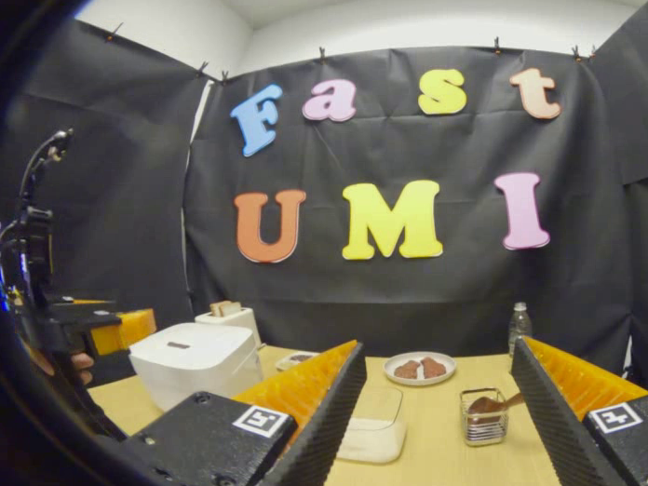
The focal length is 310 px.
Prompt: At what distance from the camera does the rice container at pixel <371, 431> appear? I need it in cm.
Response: approximately 42.5 cm

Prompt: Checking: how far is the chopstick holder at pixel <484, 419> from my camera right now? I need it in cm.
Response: approximately 35.5 cm

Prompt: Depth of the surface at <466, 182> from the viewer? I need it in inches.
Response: approximately 37.0 in

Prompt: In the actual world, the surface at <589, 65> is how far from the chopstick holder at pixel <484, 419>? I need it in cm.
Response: approximately 157.1 cm

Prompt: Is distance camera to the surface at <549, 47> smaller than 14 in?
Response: no

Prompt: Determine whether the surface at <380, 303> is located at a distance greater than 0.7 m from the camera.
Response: yes

